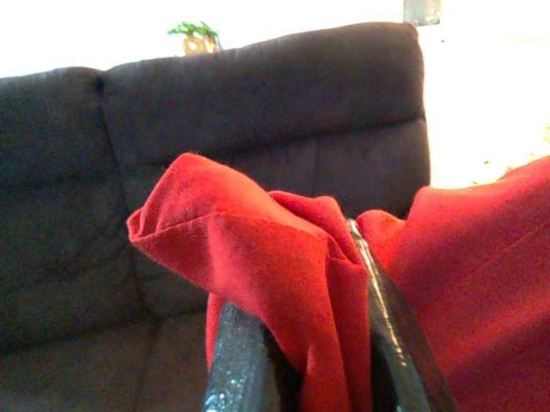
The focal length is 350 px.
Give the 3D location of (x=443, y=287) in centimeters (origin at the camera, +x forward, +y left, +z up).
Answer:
(8.1, -3.8, -1.9)

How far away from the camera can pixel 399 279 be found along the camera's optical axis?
0.273ft

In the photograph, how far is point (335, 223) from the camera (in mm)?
69

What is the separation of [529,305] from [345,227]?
0.047m

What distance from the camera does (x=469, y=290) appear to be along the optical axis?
79mm

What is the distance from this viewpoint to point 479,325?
0.254ft

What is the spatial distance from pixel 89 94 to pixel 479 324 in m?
0.778

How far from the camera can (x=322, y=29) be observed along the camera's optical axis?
2.230ft

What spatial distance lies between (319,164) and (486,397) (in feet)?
2.087

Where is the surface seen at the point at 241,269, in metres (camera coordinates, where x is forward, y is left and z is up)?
(0.057, 0.006, -0.010)

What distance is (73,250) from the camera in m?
0.676

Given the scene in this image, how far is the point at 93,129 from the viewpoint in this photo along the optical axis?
2.229ft

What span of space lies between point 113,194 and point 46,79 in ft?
0.870

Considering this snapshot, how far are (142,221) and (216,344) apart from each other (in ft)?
0.093

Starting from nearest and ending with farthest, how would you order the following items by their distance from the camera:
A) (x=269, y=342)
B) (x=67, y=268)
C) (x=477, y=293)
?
1. (x=269, y=342)
2. (x=477, y=293)
3. (x=67, y=268)

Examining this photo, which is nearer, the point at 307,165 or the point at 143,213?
the point at 143,213

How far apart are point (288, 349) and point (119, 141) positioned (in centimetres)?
72.0

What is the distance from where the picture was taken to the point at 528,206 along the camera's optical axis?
8.0 centimetres

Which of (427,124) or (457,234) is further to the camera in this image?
(427,124)

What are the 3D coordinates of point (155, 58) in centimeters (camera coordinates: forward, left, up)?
(70.3, 24.6, 29.6)

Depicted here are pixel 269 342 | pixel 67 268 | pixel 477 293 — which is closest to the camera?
pixel 269 342

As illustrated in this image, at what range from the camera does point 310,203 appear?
7.3cm

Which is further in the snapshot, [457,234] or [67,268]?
[67,268]
